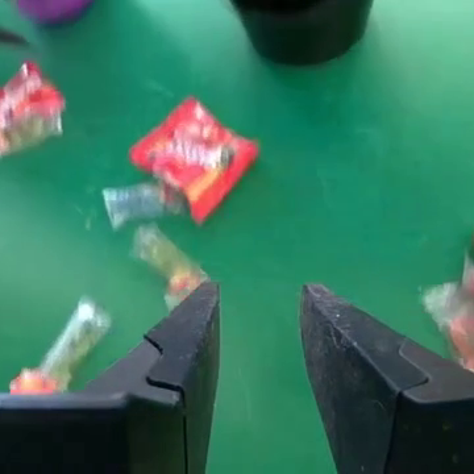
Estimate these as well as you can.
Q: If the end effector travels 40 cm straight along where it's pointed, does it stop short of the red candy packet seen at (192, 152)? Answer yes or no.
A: No.
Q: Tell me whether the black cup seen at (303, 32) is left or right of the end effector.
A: Hmm, right.
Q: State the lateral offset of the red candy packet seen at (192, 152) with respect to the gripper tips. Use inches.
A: 1.6 in left, more or less.
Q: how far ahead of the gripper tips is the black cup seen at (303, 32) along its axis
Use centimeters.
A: 26.4 cm or so.
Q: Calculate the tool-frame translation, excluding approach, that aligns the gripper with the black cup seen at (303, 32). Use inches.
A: The gripper should go 1.8 in right and 3.3 in up.
